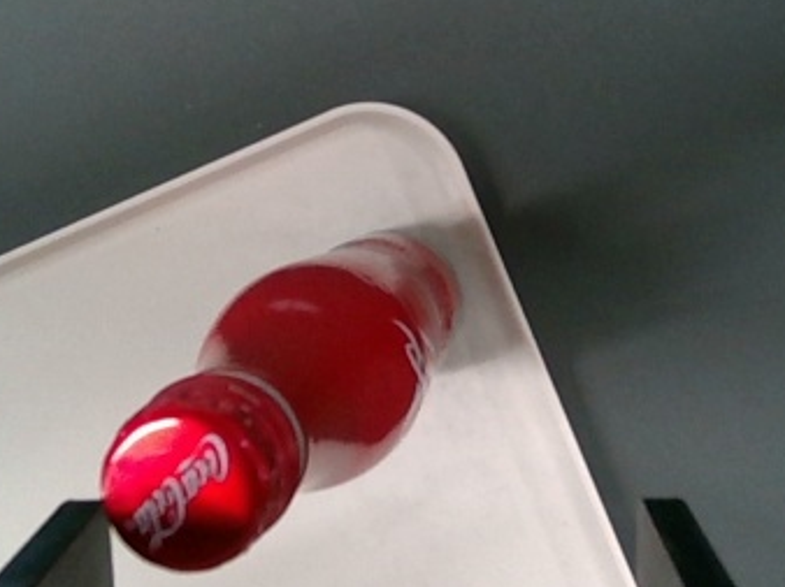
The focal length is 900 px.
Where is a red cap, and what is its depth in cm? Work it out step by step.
Position in the image: (203, 469)
Endpoints: (125, 541), (279, 400)
Size in pixels = √((279 - 125)² + (541 - 400)²) = 209 px
Physical size ≈ 3.1 cm
Distance = focal length × physical size / size in pixels = 900 × 3.1 / 209 = 13.3 cm
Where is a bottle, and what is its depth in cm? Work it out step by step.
Position in the image: (305, 388)
Endpoints: (211, 328), (357, 474)
Size in pixels = √((357 - 211)² + (474 - 328)²) = 206 px
Physical size ≈ 4.3 cm
Distance = focal length × physical size / size in pixels = 900 × 4.3 / 206 = 18.8 cm
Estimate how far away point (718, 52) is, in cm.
29.9
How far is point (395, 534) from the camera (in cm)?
31.6
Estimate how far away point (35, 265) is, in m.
0.326
